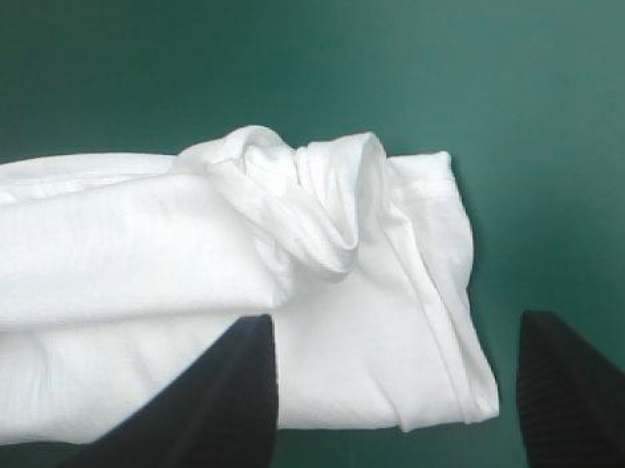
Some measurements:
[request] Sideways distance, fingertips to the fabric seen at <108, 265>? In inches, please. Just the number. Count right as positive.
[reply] -4.4
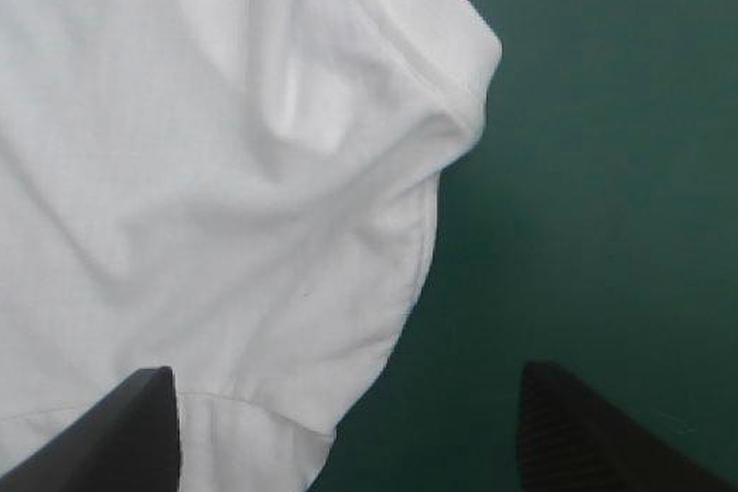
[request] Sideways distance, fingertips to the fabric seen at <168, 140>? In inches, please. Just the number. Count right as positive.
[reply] -2.3
